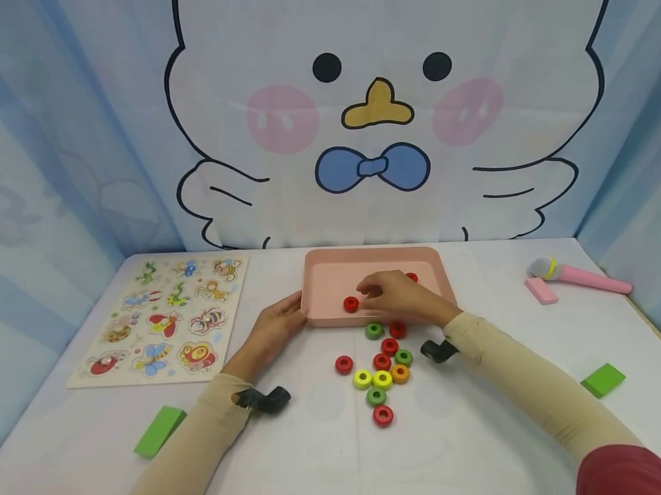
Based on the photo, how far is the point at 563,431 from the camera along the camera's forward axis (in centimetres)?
34.5

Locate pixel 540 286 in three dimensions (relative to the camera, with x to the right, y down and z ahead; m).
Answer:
(0.400, 0.082, 0.614)

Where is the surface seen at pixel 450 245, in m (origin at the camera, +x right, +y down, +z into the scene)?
(0.269, -0.005, 0.733)

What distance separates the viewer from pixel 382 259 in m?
0.66

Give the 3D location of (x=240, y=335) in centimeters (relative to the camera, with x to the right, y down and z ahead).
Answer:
(-15.2, 16.4, 57.3)

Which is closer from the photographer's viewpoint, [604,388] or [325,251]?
[604,388]

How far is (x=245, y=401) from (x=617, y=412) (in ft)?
1.67

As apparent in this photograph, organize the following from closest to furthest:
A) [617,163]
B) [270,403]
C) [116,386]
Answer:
1. [270,403]
2. [116,386]
3. [617,163]

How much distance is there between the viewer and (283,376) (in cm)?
50.7

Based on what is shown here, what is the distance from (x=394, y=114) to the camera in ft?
1.82

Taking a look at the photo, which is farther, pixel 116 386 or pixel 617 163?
pixel 617 163

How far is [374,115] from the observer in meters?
0.55

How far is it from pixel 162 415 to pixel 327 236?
45.2 cm

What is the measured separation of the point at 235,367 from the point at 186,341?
14.8cm

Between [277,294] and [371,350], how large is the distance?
21.8 cm

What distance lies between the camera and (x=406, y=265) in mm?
652

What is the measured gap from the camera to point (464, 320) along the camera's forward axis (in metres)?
0.45

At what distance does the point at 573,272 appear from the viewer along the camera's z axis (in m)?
0.61

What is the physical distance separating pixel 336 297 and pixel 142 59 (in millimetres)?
494

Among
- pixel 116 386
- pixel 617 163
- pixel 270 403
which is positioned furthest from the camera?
pixel 617 163

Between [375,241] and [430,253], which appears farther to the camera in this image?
[375,241]

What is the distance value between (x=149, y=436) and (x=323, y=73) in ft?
1.90

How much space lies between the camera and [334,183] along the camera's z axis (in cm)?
63.4
